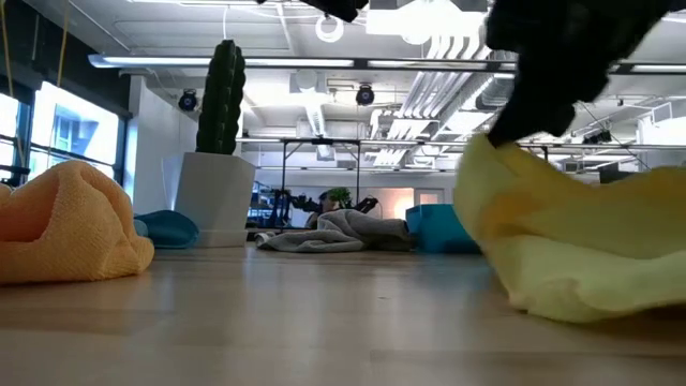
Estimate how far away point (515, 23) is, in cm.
29.9
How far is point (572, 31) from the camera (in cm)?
23.7
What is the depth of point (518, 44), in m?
0.322
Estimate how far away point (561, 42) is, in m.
0.253
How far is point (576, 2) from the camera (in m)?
0.210
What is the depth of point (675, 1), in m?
0.268
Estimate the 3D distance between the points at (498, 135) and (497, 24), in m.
0.104
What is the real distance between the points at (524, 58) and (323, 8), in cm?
16.9
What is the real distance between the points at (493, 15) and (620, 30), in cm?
11.5
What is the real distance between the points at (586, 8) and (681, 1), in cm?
17.6
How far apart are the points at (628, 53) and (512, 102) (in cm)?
10.9
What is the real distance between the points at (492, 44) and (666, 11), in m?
0.125
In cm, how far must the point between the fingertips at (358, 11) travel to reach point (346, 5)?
1.6
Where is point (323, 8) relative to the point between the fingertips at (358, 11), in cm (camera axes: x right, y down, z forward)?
-3.0, -0.7, 0.9
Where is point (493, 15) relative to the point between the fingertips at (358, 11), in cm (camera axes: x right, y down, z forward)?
11.5, -0.1, 1.0
